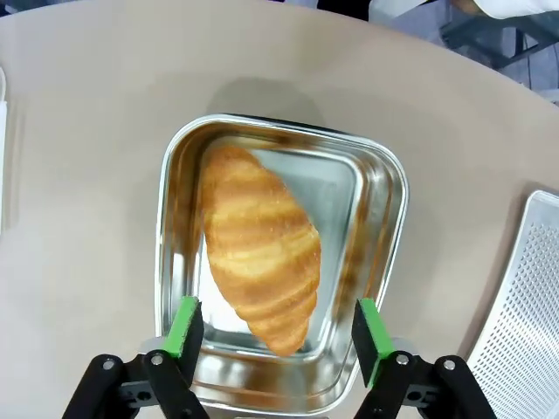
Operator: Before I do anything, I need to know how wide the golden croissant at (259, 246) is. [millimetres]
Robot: 68
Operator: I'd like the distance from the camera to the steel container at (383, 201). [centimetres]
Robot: 18
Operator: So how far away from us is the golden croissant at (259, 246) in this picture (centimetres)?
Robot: 17
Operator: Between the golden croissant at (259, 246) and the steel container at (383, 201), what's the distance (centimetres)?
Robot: 8
